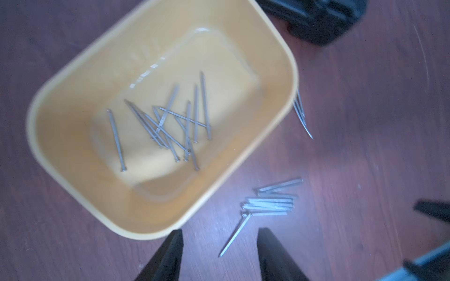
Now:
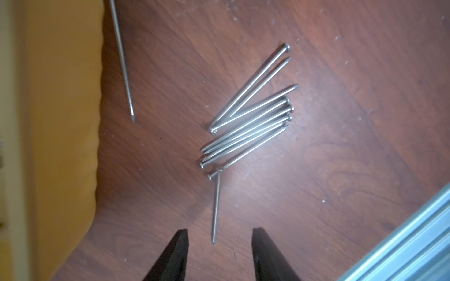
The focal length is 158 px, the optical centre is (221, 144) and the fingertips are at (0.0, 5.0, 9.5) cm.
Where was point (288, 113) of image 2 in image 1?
[291, 207]
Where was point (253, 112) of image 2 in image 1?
[277, 197]
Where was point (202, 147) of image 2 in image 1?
[249, 197]
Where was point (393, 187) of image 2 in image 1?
out of view
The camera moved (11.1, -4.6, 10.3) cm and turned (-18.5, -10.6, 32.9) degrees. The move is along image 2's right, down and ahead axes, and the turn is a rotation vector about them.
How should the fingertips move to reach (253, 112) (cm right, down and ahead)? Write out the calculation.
Same point in image 1: (277, 197)
Lens distortion: small
Corrected for the turn = (277, 197) rotated by (18.5, 10.6, -32.9) degrees = (317, 99)
Disparity in x = 317 − 253 = 64 px
Pixels from centre = 317 − 221 = 96 px
Depth = (focal length × move right − pixels from centre × move ahead) ÷ disparity = (158 × 11.1 − 96 × 10.3) ÷ 64 = (1753.8 − 988.8) ÷ 64 = 765 ÷ 64 = 12.0 cm
Right of the camera ≈ 2.4 cm
Down from the camera ≈ -2.2 cm
From the fingertips = (right, down, depth) − fingertips = (2.4, -2.2, 12.0) − (0.0, 5.0, 9.5) = (2.4, -7.2, 2.5) cm
Between the fingers? no
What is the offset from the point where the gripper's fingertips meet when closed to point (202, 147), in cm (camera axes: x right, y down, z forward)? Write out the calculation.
Same point in image 1: (249, 197)
Lens distortion: small
Corrected for the turn = (249, 197) rotated by (18.5, 10.6, -32.9) degrees = (289, 116)
Disparity in x = 289 − 202 = 87 px
Pixels from centre = 289 − 221 = 68 px
Depth = (focal length × move right − pixels from centre × move ahead) ÷ disparity = (158 × 11.1 − 68 × 10.3) ÷ 87 = (1753.8 − 700.4) ÷ 87 = 1053.4 ÷ 87 = 12.1 cm
Right of the camera = (x − centre x) × depth ÷ focal length = (202 − 221) × 12.1 ÷ 158 = -1.5 cm
Down from the camera = (y − centre y) × depth ÷ focal length = (147 − 144) × 12.1 ÷ 158 = 0.2 cm
From the fingertips = (right, down, depth) − fingertips = (-1.5, 0.2, 12.1) − (0.0, 5.0, 9.5) = (-1.5, -4.8, 2.6) cm
Between the fingers? no
